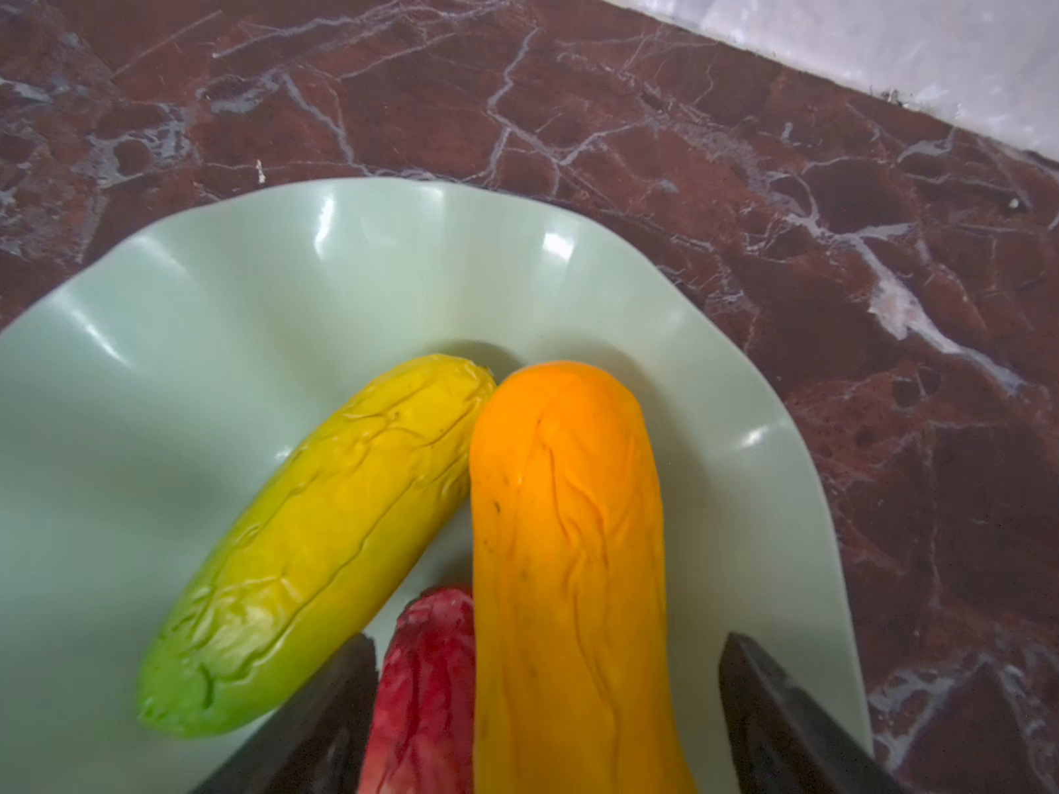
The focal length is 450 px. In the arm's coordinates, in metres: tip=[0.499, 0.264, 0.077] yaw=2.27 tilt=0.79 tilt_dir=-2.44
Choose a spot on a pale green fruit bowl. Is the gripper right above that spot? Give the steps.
Pale green fruit bowl: pixel (200, 330)
Going straight down, the gripper lands at: (538, 655)
Offset right in the image ≈ -0.098 m
Offset up in the image ≈ 0.077 m
Image right, in the arm's axes = (cos(yaw), sin(yaw)) = (cos(2.27), sin(2.27)) = (-0.644, 0.765)
Image up, in the arm's axes = (-sin(yaw), cos(yaw)) = (-0.765, -0.644)
Move = offset right * image right + offset up * image up = -0.098 * (-0.644, 0.765) + 0.077 * (-0.765, -0.644) = (0.004, -0.125) m
Target = tip + move = (0.499, 0.264) + (0.004, -0.125) = (0.503, 0.139) m
Length of the move = sqrt(0.004^2 + (-0.125)^2) = 0.125 m
Lined up (within 0.02 m)? 0.125 >= 0.02, so no
